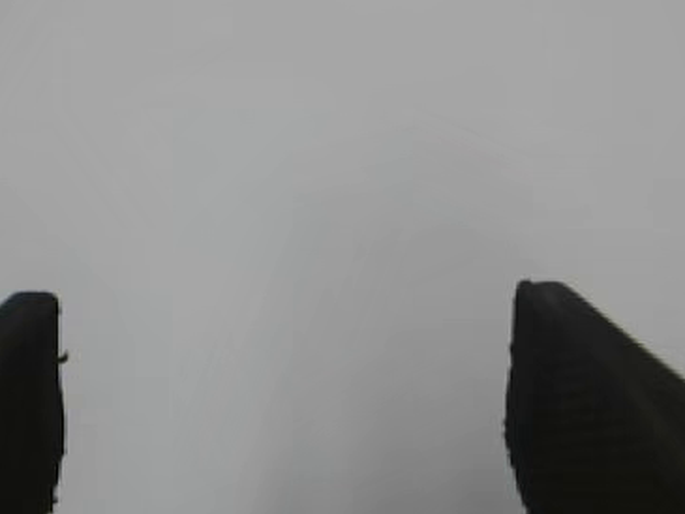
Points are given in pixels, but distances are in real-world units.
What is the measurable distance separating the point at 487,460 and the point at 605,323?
0.908 feet

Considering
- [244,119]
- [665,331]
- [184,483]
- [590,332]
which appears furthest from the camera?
[244,119]

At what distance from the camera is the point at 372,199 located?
1.424 ft

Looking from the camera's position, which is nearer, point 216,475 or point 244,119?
point 216,475

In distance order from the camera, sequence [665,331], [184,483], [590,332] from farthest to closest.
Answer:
1. [665,331]
2. [184,483]
3. [590,332]

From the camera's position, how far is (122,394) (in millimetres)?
378

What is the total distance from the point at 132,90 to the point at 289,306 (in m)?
0.148

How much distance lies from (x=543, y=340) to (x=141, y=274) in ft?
1.049

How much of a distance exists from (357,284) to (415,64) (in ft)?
0.448

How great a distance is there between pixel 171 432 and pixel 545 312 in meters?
0.285

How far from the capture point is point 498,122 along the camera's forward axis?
0.462 m

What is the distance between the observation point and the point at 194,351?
1.278 ft

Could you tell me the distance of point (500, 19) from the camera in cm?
50.0

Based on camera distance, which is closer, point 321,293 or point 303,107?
point 321,293

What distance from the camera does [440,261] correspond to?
419mm

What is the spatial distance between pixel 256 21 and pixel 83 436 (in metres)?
0.240

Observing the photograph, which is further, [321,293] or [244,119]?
[244,119]

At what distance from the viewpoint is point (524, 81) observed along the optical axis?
0.477 m

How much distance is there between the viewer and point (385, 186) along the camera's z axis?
1.438 feet

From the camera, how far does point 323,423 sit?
0.377 metres

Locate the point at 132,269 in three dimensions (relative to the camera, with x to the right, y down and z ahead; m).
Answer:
(-0.093, 0.005, 0.408)

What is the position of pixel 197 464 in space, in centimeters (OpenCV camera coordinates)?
(-5.6, 8.0, 36.5)

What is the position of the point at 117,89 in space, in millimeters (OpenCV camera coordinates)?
(-115, -86, 462)
